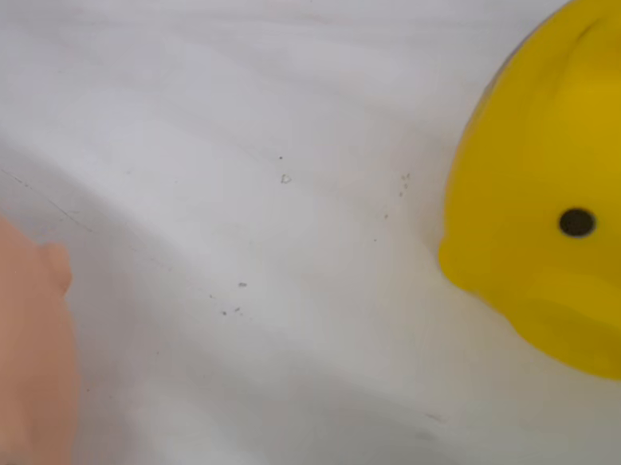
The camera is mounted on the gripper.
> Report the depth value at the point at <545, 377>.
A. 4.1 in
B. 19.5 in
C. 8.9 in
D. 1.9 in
C
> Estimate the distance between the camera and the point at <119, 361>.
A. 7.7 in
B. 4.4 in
A
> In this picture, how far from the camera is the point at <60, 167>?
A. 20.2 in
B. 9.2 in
B
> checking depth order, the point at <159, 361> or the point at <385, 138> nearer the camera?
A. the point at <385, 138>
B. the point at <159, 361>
B
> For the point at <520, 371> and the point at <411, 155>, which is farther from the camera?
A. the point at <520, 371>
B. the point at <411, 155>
B
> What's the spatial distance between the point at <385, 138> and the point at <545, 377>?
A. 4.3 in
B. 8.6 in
A
